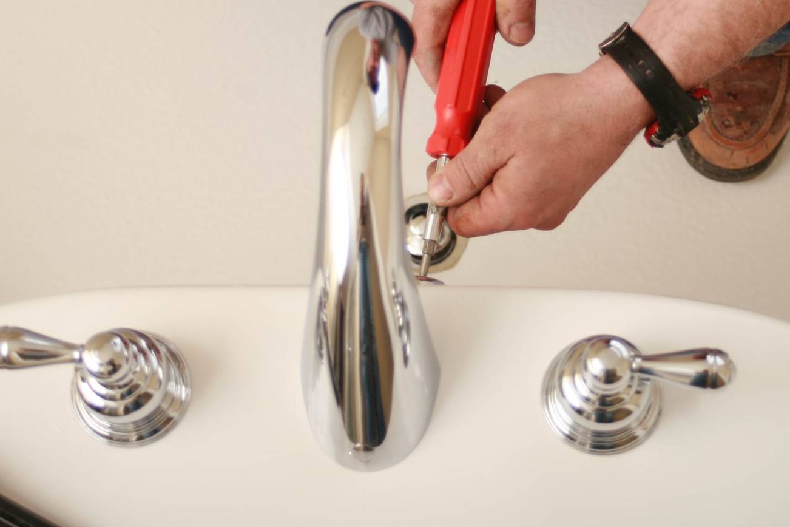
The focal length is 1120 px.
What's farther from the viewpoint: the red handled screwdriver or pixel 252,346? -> The red handled screwdriver.
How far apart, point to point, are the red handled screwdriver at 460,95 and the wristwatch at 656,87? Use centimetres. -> 10.8 centimetres.
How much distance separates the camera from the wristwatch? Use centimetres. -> 59.3 centimetres.
